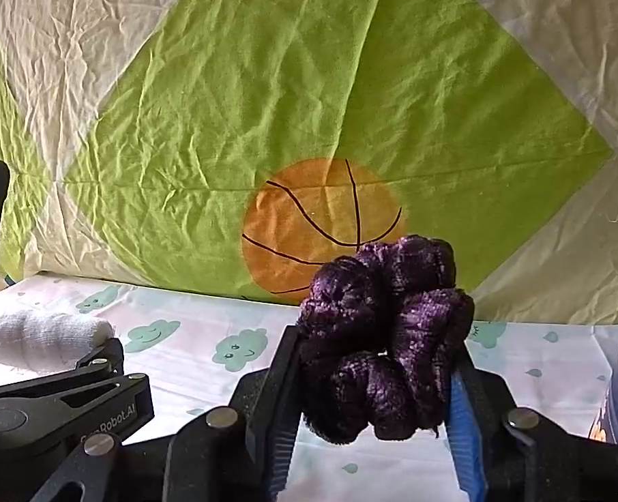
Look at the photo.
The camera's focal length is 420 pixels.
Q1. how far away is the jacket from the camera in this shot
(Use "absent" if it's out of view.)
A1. absent

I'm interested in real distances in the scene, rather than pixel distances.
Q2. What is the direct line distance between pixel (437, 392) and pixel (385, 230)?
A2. 25.4 cm

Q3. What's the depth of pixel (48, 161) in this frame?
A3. 42.2 cm

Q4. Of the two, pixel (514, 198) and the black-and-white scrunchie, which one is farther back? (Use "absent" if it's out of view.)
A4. absent

